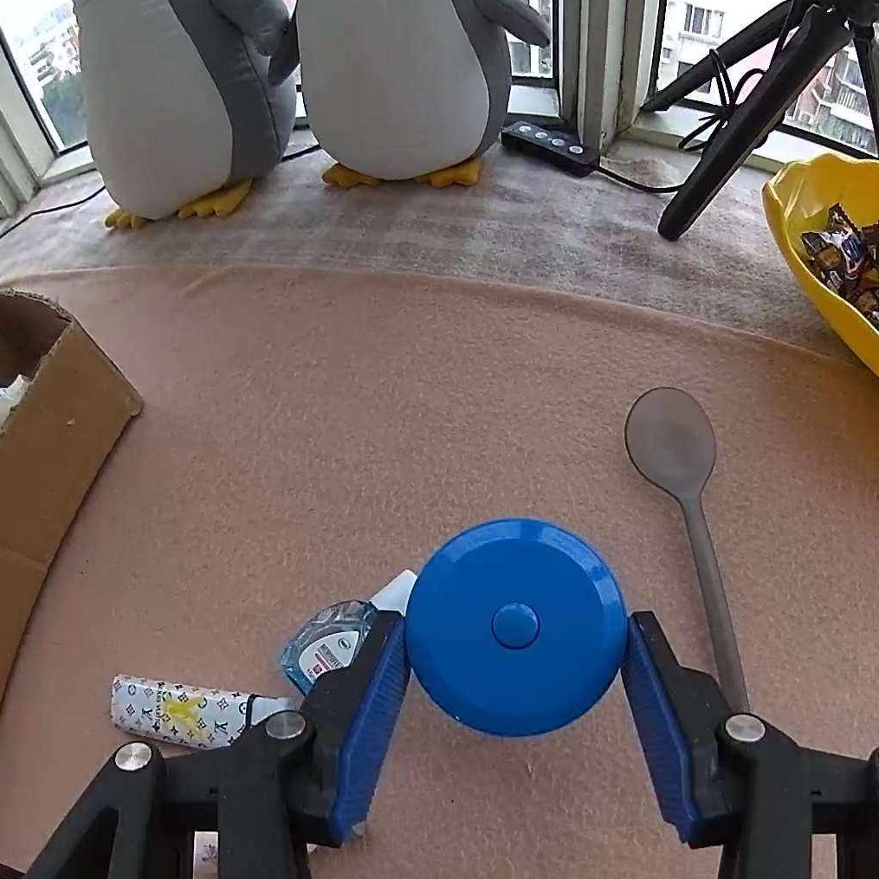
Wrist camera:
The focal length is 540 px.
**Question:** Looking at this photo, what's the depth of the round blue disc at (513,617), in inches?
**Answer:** 4.4 in

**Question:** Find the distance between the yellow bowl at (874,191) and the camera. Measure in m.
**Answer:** 0.236 m

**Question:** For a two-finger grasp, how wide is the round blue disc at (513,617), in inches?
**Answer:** 1.9 in

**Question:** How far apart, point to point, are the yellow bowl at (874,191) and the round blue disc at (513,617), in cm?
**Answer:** 32.9 cm

